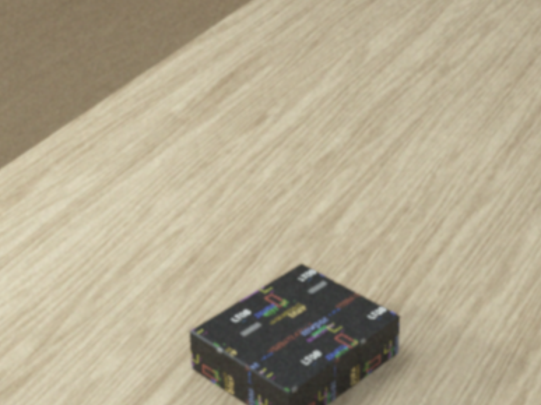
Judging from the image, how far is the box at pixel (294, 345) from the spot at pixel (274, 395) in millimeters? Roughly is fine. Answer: 32 millimetres
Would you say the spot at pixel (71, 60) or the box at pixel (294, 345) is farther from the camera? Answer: the spot at pixel (71, 60)
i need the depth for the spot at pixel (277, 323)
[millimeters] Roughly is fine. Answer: 625 millimetres
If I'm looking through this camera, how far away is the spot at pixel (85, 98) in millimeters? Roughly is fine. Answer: 2360 millimetres
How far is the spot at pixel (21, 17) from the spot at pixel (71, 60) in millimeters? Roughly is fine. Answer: 289 millimetres
